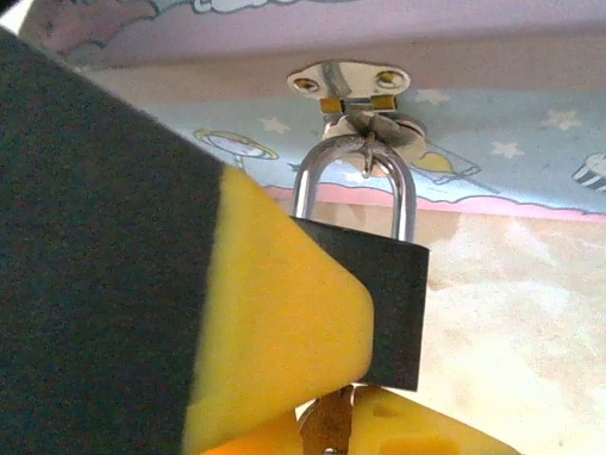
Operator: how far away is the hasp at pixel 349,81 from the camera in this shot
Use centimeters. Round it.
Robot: Roughly 9 cm
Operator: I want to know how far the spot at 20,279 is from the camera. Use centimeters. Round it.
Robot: Roughly 4 cm
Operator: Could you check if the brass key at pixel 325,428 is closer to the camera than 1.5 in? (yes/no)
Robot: No
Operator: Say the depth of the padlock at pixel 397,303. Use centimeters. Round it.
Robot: Roughly 9 cm
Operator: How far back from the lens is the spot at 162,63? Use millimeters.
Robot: Roughly 99 mm
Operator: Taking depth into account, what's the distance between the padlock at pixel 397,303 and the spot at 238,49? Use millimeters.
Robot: Roughly 57 mm
